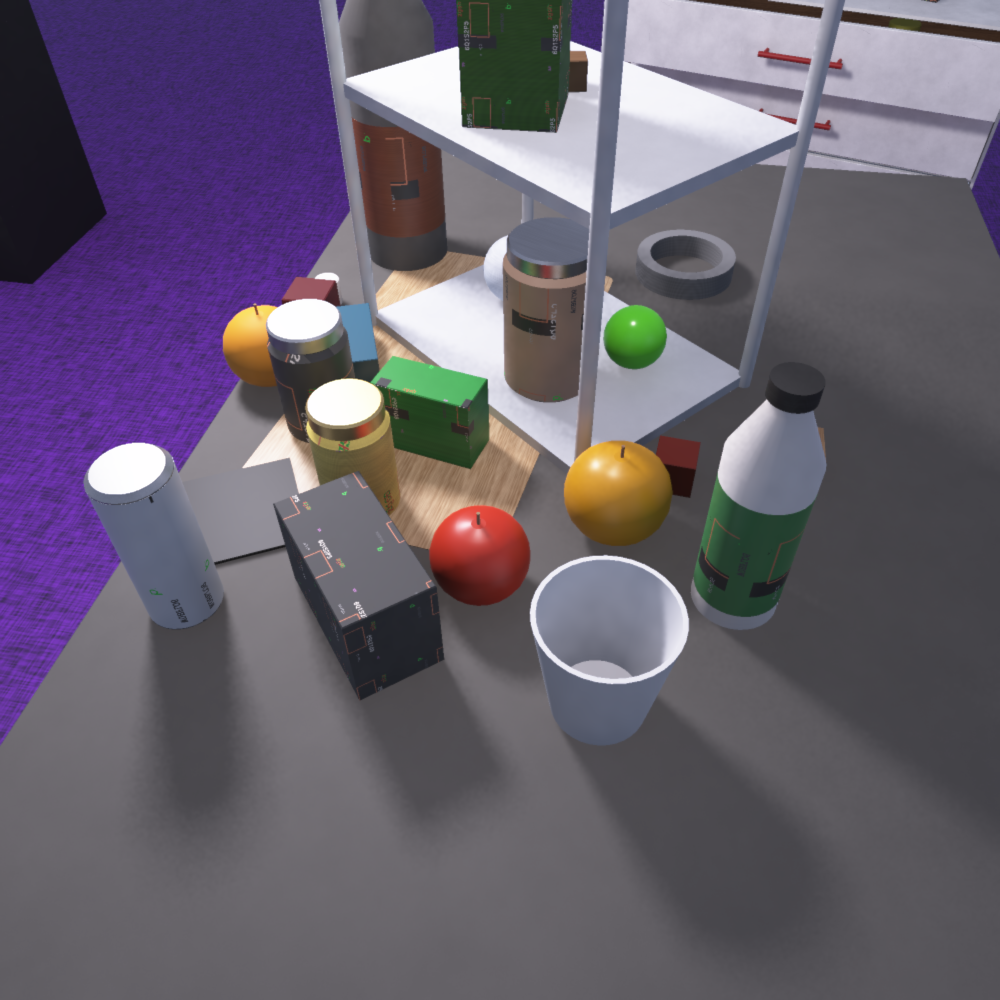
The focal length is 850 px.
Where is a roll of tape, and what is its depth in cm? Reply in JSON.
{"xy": [685, 281], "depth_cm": 86.5}
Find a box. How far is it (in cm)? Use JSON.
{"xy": [362, 583], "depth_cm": 52.0}
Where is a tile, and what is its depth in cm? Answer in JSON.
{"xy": [242, 508], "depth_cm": 67.3}
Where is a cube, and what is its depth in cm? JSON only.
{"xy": [679, 462], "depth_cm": 66.1}
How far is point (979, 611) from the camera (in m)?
0.598
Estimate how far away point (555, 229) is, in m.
0.683
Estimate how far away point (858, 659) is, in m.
0.572
